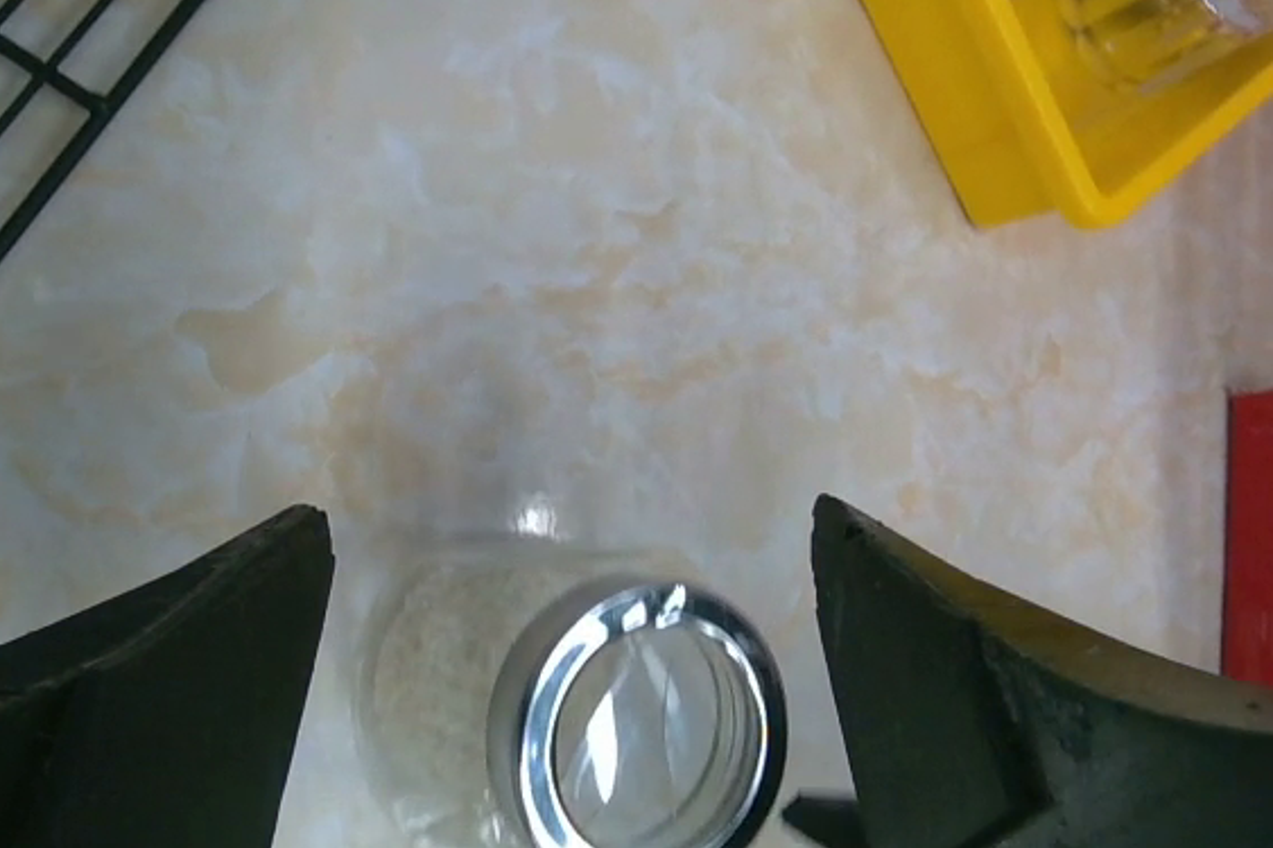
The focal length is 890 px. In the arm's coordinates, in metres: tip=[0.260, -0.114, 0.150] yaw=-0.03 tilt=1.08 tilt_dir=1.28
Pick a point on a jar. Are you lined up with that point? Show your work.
Jar: pixel (573, 713)
Spot straight below the gripper: (378, 534)
Gap right in the picture: about 0.019 m
Gap up in the picture: about -0.038 m
Picture right, in the arm's axes = (cos(yaw), sin(yaw)) = (cos(-0.03), sin(-0.03)) = (1.000, -0.030)
Picture up, in the arm's axes = (-sin(yaw), cos(yaw)) = (0.030, 1.000)
Move = gap right * picture right + gap up * picture up = 0.019 * (1.000, -0.030) + (-0.038) * (0.030, 1.000) = (0.018, -0.039) m
New position = tip + move = (0.260, -0.114) + (0.018, -0.039) = (0.278, -0.153) m
Distance to move = sqrt(0.018^2 + (-0.039)^2) = 0.043 m
Lined up (within 0.02 m)? 0.043 >= 0.02, so no
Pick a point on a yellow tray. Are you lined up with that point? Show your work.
Yellow tray: pixel (1029, 136)
Spot straight below the gripper: (378, 534)
Gap right in the picture: about 0.230 m
Gap up in the picture: about 0.151 m
Picture right, in the arm's axes = (cos(yaw), sin(yaw)) = (cos(-0.03), sin(-0.03)) = (1.000, -0.030)
Picture up, in the arm's axes = (-sin(yaw), cos(yaw)) = (0.030, 1.000)
Move = gap right * picture right + gap up * picture up = 0.230 * (1.000, -0.030) + 0.151 * (0.030, 1.000) = (0.235, 0.144) m
New position = tip + move = (0.260, -0.114) + (0.235, 0.144) = (0.495, 0.030) m
Distance to move = sqrt(0.235^2 + 0.144^2) = 0.276 m
Lined up (within 0.02 m)? 0.276 >= 0.02, so no
